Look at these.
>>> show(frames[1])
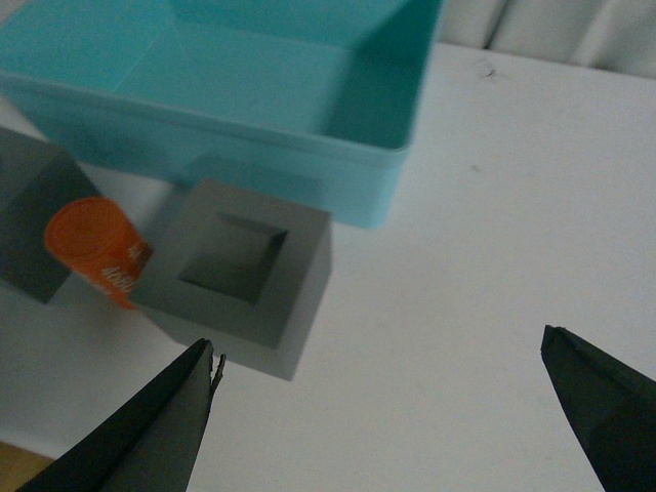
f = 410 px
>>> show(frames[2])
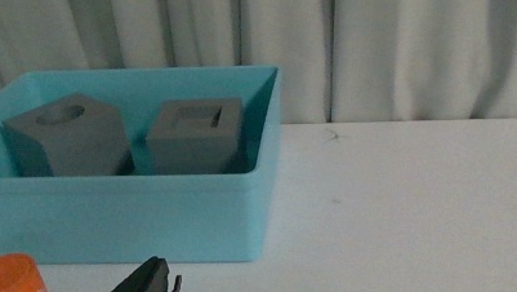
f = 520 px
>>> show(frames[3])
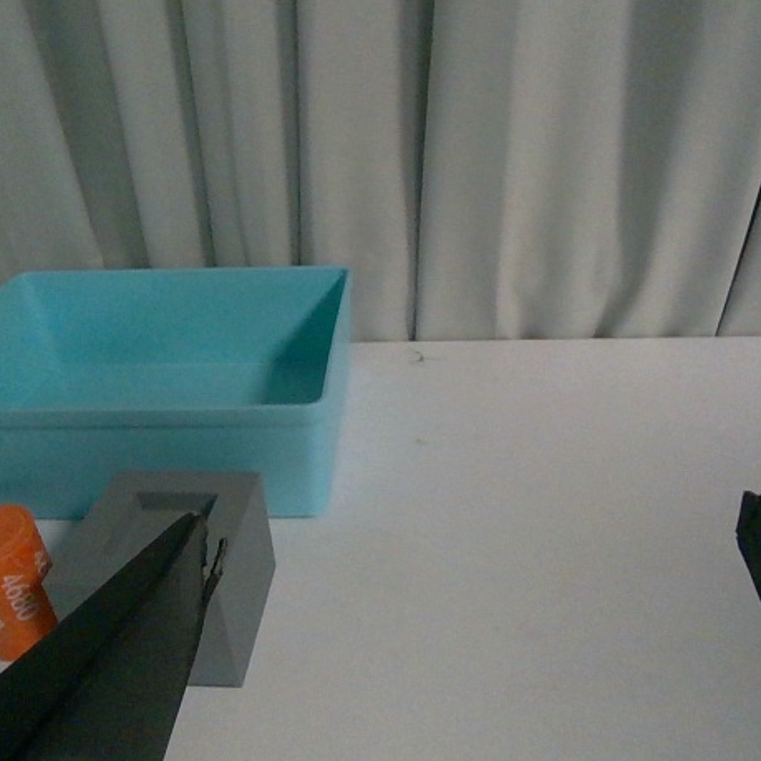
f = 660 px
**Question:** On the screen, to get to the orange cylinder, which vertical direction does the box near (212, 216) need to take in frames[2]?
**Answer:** down

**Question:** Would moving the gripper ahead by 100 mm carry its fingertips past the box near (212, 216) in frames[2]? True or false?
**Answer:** false

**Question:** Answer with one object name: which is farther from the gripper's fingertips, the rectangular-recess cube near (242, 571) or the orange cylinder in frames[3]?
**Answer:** orange cylinder

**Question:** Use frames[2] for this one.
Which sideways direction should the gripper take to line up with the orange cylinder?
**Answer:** left

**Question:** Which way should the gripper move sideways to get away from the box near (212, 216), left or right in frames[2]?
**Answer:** right

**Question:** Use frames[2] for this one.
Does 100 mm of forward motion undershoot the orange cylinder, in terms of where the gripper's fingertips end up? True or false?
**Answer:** true

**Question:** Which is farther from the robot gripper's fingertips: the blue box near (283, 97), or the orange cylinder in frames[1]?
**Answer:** blue box

